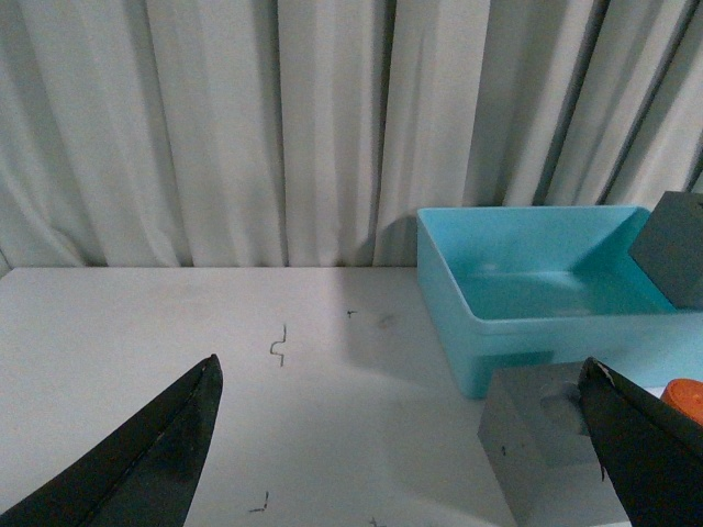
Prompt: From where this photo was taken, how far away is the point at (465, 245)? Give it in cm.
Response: Around 58.5cm.

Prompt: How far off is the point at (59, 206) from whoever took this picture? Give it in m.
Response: I'd estimate 0.553m.

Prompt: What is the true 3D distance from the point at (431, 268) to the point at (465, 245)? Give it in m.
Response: Best guess: 0.110m.

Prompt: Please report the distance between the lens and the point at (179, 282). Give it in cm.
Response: It's roughly 58.1cm from the lens.

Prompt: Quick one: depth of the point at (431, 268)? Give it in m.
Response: Estimated at 0.499m.

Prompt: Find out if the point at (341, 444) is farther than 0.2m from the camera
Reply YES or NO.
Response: YES.

